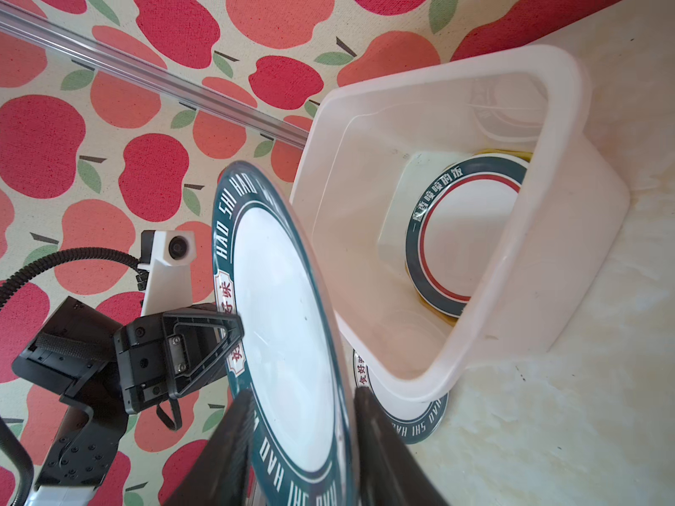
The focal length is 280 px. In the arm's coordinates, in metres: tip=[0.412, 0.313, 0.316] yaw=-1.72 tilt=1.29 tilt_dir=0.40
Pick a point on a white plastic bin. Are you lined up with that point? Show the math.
White plastic bin: pixel (510, 99)
Spot straight below the gripper: (629, 400)
Error right in the image ≈ 0.052 m (measured parallel to the ground, though from here the point appears left of the landing spot)
Error up in the image ≈ 0.182 m
Image right, in the arm's axes = (cos(yaw), sin(yaw)) = (cos(-1.72), sin(-1.72)) = (-0.149, -0.989)
Image up, in the arm's axes = (-sin(yaw), cos(yaw)) = (0.989, -0.149)
Move = error right * image right + error up * image up = 0.052 * (-0.149, -0.989) + 0.182 * (0.989, -0.149) = (0.172, -0.079) m
Target = tip + move = (0.412, 0.313) + (0.172, -0.079) = (0.584, 0.234) m
Length of the move = sqrt(0.172^2 + (-0.079)^2) = 0.189 m
Lined up (within 0.02 m)? 0.189 >= 0.02, so no
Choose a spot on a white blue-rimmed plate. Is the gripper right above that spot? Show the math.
White blue-rimmed plate: pixel (463, 209)
Spot straight below the gripper: (629, 400)
Error right in the image ≈ -0.062 m
Error up in the image ≈ 0.198 m
Image right, in the arm's axes = (cos(yaw), sin(yaw)) = (cos(-1.72), sin(-1.72)) = (-0.149, -0.989)
Image up, in the arm's axes = (-sin(yaw), cos(yaw)) = (0.989, -0.149)
Move = error right * image right + error up * image up = -0.062 * (-0.149, -0.989) + 0.198 * (0.989, -0.149) = (0.205, 0.032) m
Target = tip + move = (0.412, 0.313) + (0.205, 0.032) = (0.617, 0.345) m
Length of the move = sqrt(0.205^2 + 0.032^2) = 0.207 m
Lined up (within 0.02 m)? 0.207 >= 0.02, so no
